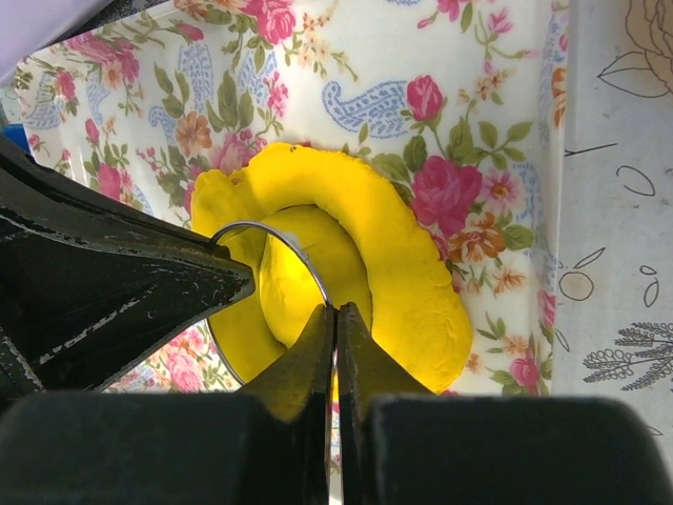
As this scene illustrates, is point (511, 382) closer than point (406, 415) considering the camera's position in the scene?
No

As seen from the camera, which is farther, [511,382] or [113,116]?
[113,116]

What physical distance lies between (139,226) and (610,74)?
14.2 cm

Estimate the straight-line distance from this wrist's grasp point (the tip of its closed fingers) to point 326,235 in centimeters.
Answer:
2.9

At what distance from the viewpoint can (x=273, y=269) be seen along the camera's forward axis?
18.7cm

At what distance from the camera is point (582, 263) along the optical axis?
131mm

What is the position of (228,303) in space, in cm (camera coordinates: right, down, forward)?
(-4.2, 2.0, 17.7)

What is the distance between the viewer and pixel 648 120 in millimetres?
113

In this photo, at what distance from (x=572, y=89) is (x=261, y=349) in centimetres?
14.7

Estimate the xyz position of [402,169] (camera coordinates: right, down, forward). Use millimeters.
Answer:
(22, -28, 153)

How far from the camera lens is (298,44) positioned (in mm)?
163

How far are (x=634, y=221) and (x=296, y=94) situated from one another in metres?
0.118

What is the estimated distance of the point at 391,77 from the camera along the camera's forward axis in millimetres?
147

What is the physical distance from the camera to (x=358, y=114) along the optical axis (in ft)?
0.515

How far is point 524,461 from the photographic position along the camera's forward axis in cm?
3.0

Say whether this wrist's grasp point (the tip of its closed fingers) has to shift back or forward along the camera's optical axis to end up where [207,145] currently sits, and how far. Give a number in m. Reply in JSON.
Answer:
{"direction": "forward", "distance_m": 0.055}

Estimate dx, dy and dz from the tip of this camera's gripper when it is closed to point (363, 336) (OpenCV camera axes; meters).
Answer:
(0.007, 0.000, -0.038)

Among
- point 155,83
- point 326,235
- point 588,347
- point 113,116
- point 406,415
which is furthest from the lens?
point 113,116

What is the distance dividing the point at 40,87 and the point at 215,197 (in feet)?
0.542

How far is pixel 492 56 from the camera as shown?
5.06 inches

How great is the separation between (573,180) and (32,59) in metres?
0.277

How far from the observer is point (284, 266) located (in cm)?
18.3

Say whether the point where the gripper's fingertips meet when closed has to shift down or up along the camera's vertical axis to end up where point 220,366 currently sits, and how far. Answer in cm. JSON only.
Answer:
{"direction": "down", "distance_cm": 4.2}

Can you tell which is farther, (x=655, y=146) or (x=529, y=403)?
(x=655, y=146)

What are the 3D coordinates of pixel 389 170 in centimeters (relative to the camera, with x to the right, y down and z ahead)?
(1.8, -2.8, 15.5)

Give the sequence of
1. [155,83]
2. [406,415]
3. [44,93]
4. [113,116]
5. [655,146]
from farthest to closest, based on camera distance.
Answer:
[44,93] > [113,116] > [155,83] > [655,146] > [406,415]

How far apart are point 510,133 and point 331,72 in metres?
0.065
